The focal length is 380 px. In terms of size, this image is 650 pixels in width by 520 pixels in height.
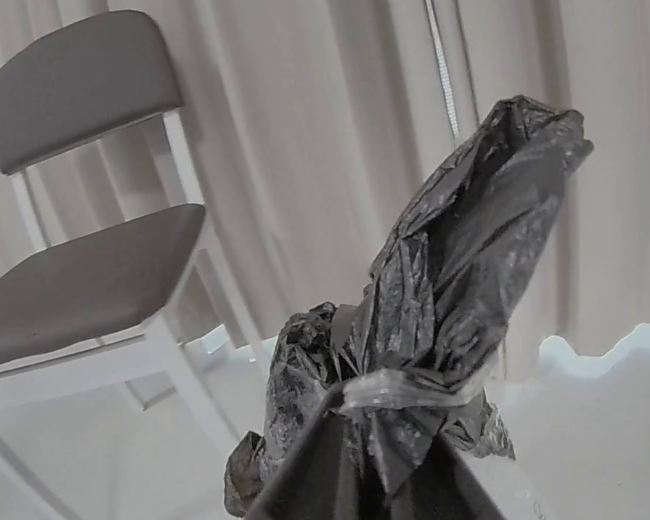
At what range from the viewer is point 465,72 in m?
0.40

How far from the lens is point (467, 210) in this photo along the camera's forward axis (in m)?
0.07

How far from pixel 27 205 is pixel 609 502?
42.15 inches

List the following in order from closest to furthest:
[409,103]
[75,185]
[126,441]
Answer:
[409,103]
[126,441]
[75,185]

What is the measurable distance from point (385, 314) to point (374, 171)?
508 mm

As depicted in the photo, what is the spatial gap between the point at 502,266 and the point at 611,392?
70.1cm

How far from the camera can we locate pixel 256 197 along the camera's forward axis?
2.219 feet

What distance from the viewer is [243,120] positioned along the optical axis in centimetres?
60.2

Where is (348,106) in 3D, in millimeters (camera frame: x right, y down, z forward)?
(32, -218, 506)

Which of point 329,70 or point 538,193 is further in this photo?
point 329,70

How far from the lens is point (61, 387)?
377mm

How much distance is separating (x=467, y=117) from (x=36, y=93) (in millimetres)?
721

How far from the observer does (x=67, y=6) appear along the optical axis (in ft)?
2.14

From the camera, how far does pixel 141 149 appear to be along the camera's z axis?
825mm

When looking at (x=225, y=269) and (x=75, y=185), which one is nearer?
(x=225, y=269)

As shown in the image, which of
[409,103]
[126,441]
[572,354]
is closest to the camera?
[409,103]

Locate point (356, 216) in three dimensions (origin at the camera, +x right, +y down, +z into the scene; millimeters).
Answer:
(51, -70, 605)

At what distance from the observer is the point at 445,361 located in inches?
2.71

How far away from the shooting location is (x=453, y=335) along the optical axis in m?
0.07

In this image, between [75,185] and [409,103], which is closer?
[409,103]

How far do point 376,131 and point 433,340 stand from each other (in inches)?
20.50

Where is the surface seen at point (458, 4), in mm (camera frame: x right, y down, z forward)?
(157, -301, 364)

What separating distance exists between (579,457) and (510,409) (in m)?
0.15
